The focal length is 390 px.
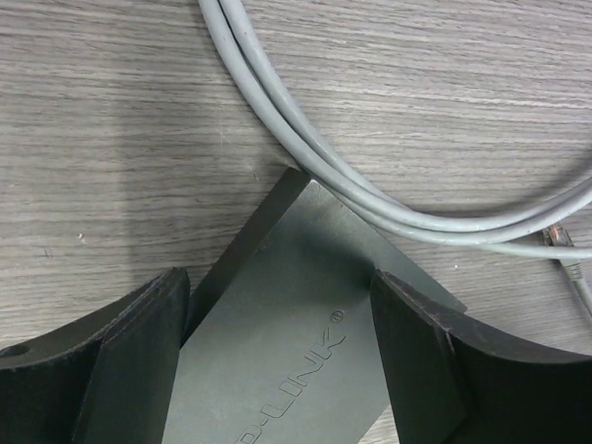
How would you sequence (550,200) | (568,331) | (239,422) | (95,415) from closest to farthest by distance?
(95,415) → (239,422) → (550,200) → (568,331)

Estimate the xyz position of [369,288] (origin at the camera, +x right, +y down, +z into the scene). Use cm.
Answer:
(2.8, 2.6, 15.1)

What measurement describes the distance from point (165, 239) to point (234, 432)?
0.265 feet

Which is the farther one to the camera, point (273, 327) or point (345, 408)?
point (345, 408)

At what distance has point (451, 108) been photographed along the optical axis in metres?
0.172

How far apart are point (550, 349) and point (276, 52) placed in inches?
4.82

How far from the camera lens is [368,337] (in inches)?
6.32

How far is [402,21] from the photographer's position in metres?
0.154

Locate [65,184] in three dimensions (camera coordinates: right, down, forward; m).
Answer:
(-0.079, -0.013, 0.132)

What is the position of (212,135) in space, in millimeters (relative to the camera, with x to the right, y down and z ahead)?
(-30, -32, 143)

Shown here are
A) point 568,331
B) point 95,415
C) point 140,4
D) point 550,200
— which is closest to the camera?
point 95,415

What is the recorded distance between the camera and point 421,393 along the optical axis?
0.095m

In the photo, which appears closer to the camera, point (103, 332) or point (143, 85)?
point (103, 332)

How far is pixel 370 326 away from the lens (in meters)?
0.160

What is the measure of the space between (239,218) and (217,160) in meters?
0.024

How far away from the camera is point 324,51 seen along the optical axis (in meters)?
0.147

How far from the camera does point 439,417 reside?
8.4 cm

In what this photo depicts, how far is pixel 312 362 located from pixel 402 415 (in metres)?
0.051

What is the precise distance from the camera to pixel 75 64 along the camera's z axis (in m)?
0.123

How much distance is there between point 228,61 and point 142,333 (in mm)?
92

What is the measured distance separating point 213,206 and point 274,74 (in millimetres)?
53

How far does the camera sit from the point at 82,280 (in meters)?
0.142
